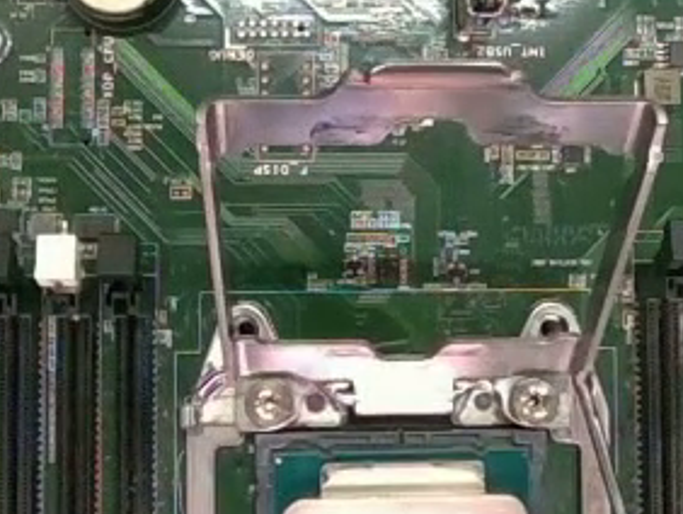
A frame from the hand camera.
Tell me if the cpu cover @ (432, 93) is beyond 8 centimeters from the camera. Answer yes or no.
Yes.
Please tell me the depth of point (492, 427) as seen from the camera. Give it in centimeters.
16.9 centimeters.
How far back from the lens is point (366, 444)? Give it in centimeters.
16.8 centimeters.
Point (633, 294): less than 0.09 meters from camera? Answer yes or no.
No.
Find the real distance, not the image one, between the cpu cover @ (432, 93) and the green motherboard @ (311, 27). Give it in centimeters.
2.5 centimeters.
